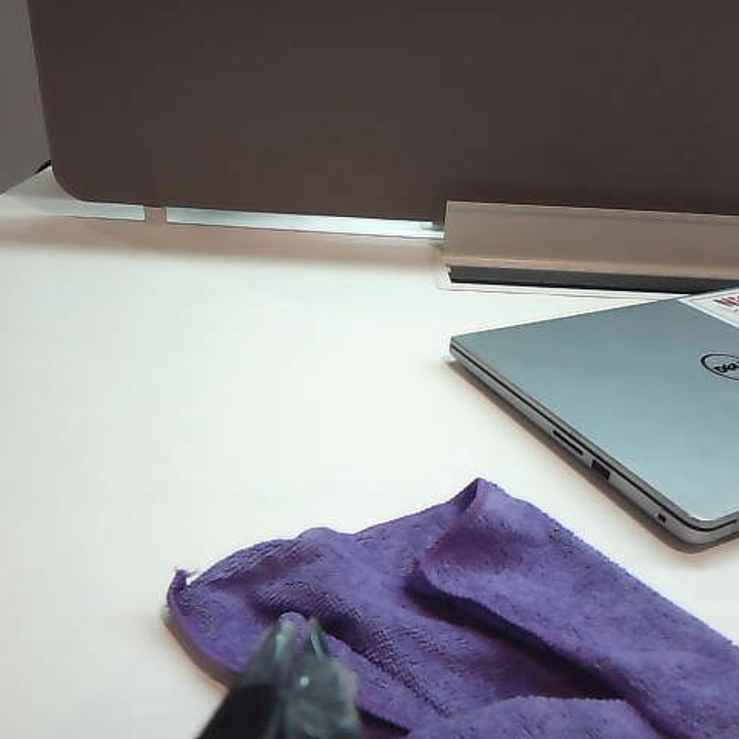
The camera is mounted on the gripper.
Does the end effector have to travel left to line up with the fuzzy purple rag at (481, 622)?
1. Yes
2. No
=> 2
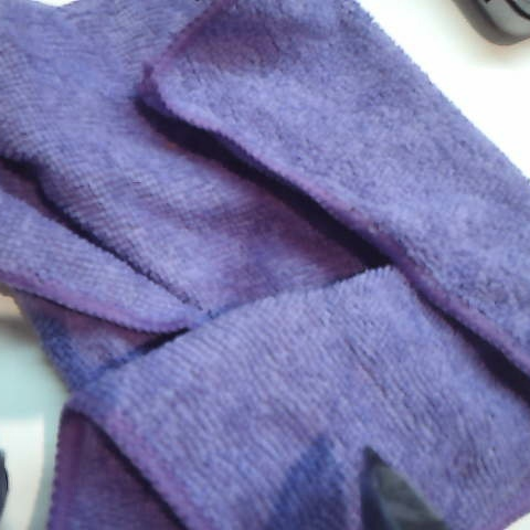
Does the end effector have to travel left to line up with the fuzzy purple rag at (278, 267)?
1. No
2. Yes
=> 1
